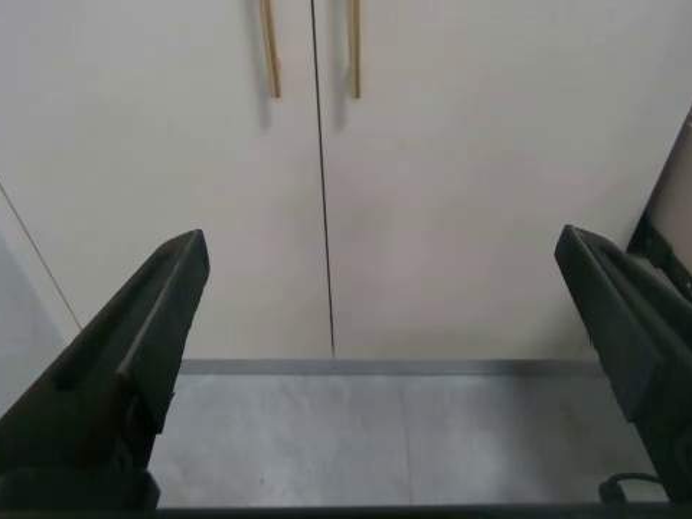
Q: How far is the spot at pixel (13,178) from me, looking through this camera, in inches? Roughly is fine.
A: 23 in
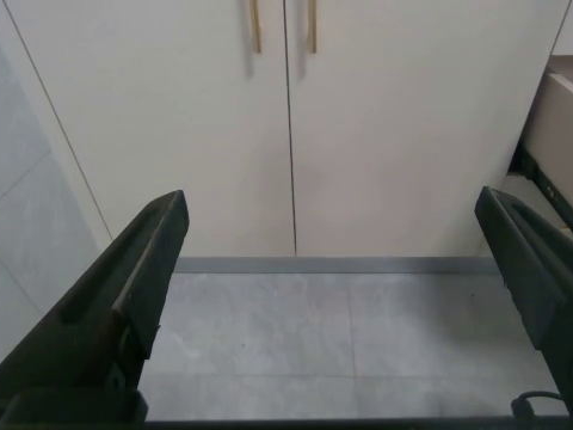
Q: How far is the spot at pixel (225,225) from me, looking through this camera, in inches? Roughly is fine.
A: 34 in
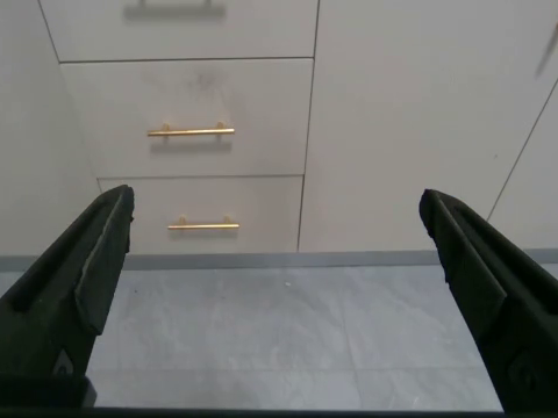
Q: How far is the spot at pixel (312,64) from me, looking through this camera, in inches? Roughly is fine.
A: 25 in
